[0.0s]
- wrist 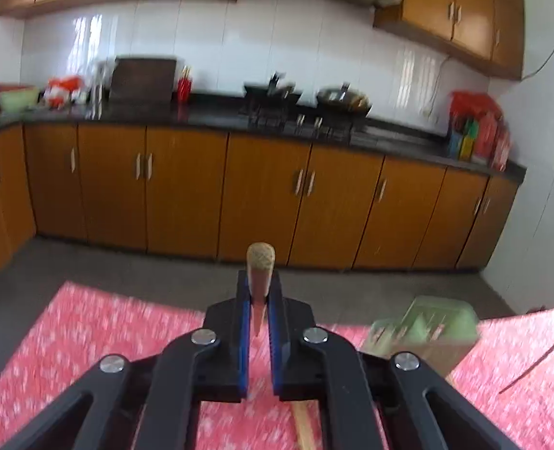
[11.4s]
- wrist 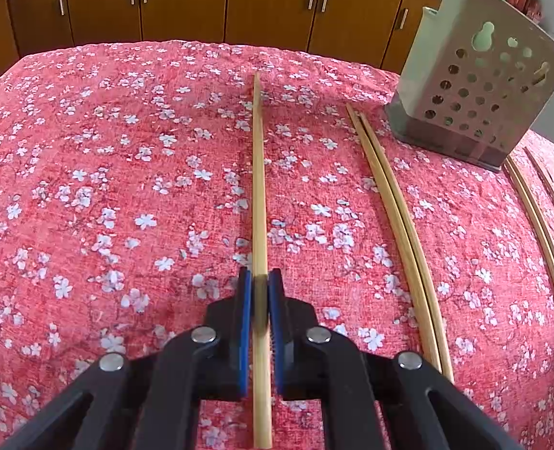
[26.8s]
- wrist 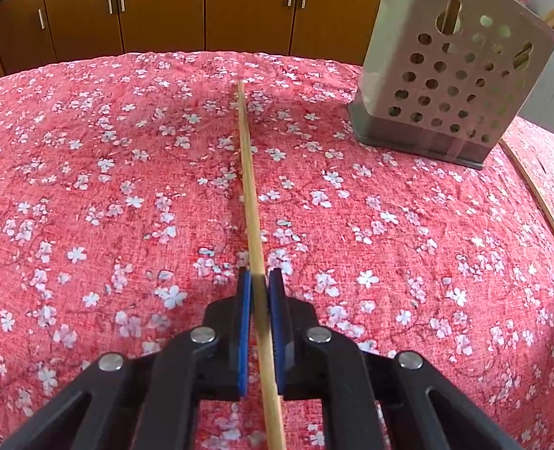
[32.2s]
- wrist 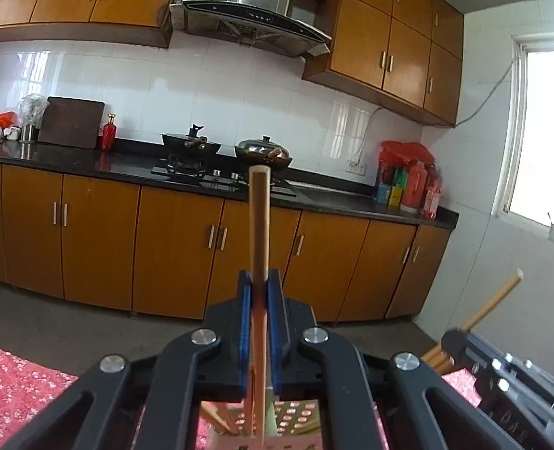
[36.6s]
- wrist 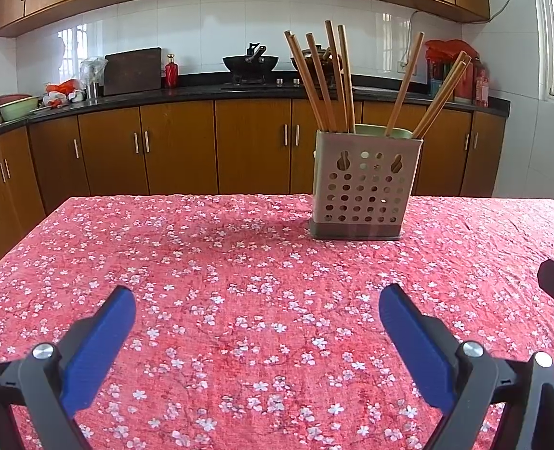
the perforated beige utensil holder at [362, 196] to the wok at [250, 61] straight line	1.32 m
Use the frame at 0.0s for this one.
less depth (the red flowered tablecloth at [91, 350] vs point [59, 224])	the red flowered tablecloth at [91, 350]
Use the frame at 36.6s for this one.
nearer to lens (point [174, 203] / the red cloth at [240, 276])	the red cloth at [240, 276]
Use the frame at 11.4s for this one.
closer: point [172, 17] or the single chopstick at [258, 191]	the single chopstick at [258, 191]
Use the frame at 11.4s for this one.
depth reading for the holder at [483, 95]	0.17 m
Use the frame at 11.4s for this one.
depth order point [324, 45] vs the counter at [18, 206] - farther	point [324, 45]
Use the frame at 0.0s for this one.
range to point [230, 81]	1.64 m
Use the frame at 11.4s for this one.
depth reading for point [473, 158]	0.22 m
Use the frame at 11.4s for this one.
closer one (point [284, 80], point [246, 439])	point [246, 439]
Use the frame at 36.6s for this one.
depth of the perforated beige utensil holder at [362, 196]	0.36 m
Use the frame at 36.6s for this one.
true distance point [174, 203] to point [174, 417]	0.37 m
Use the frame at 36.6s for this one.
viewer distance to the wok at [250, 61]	1.38 m
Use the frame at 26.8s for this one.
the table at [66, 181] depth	0.15 m
